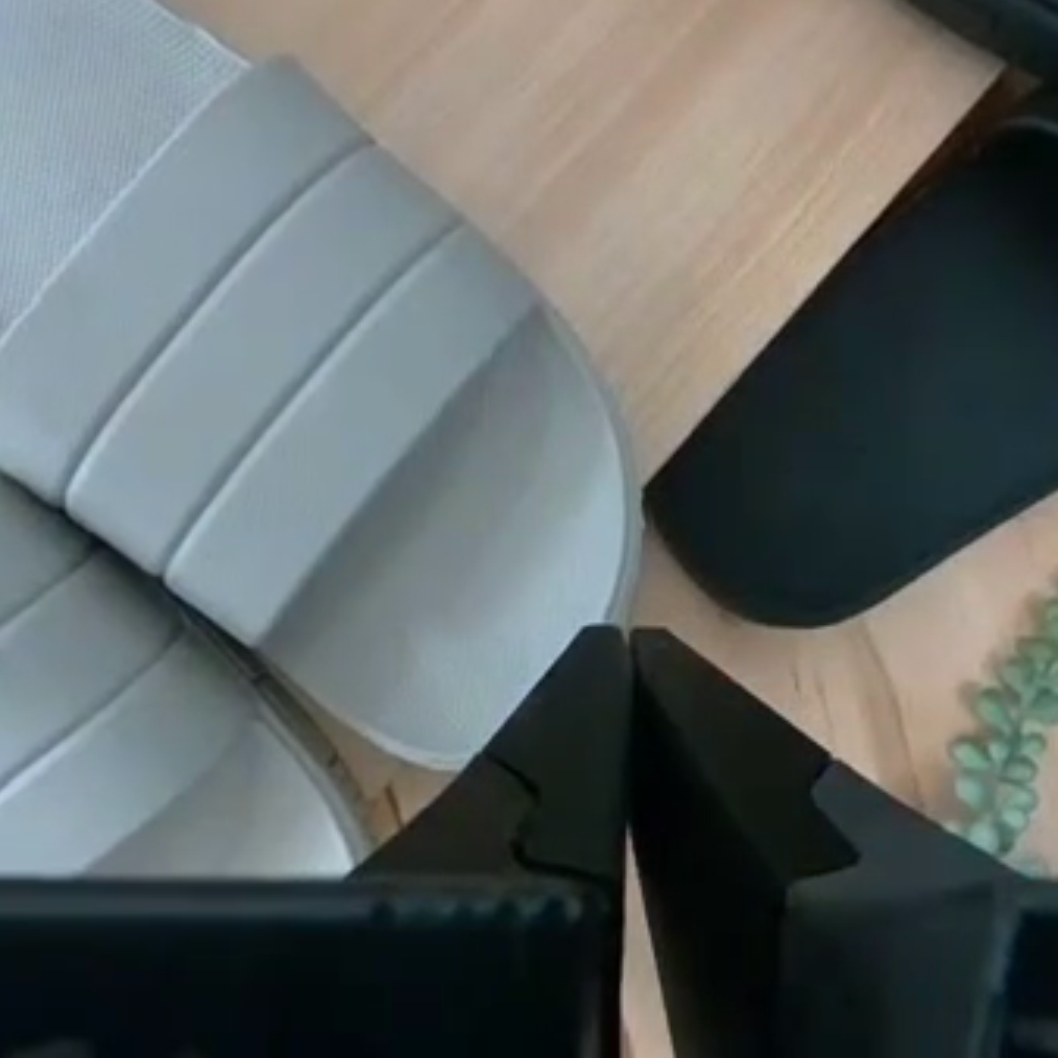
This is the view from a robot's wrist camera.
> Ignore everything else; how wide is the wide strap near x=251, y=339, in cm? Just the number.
9.3
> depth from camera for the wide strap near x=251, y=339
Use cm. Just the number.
19.3
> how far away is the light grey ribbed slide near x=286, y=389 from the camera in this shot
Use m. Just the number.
0.195
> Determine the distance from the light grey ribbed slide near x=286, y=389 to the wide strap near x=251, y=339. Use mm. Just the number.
11
